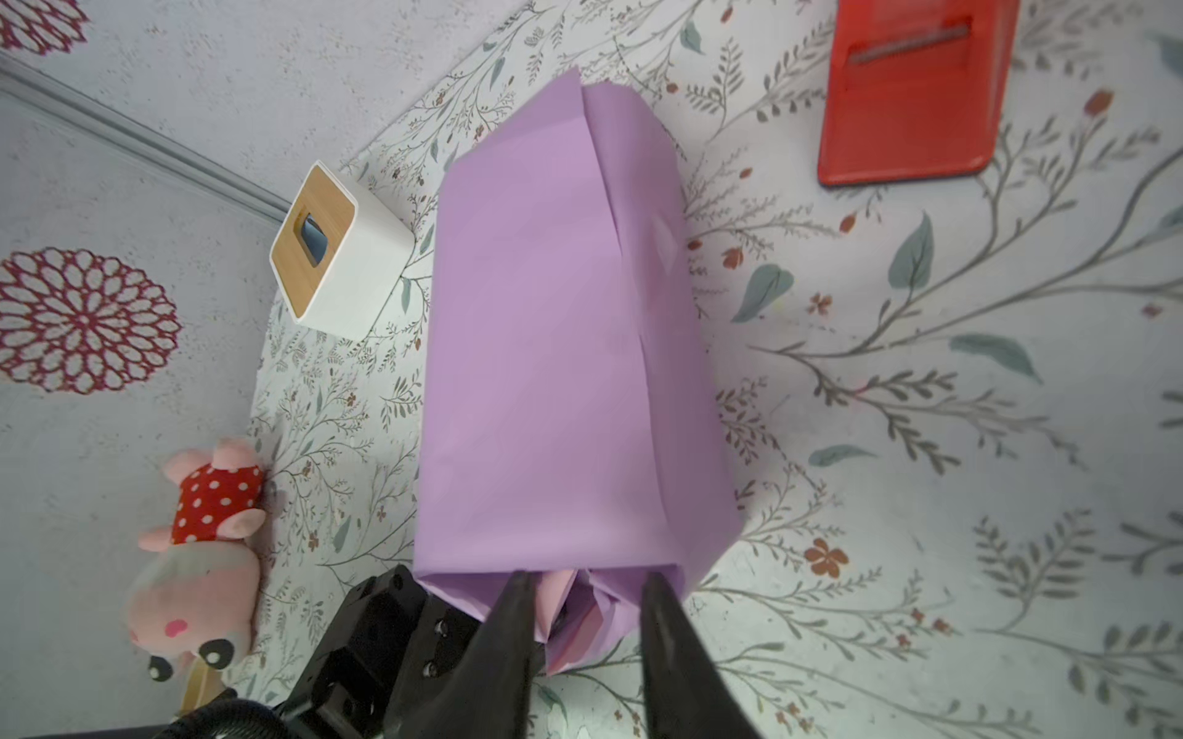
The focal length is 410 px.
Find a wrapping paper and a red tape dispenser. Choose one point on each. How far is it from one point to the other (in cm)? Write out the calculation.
Wrapping paper: pixel (573, 468), depth ≈ 15.5 cm
Red tape dispenser: pixel (922, 55), depth ≈ 13.5 cm
Gap across the image ≈ 17.4 cm
Depth gap = 15.5 - 13.5 = 2.0 cm
Distance = √(gap across the image² + depth gap²) = √(17.4² + 2.0²) = 17.5 cm
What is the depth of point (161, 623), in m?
0.369
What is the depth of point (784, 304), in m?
0.202
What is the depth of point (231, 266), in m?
0.644
